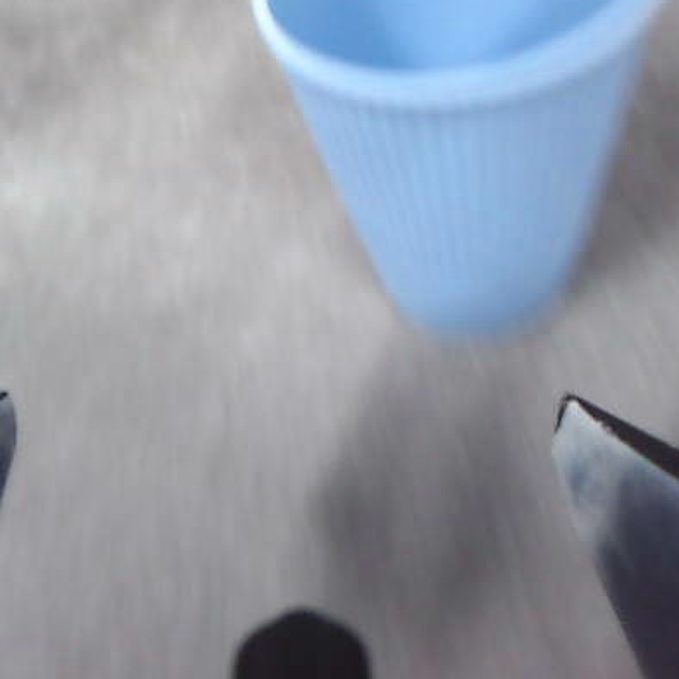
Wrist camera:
For alignment with the cup, the direction of travel is right.
The forward distance from the fingertips along the gripper's pointing direction to the cup is 103mm.
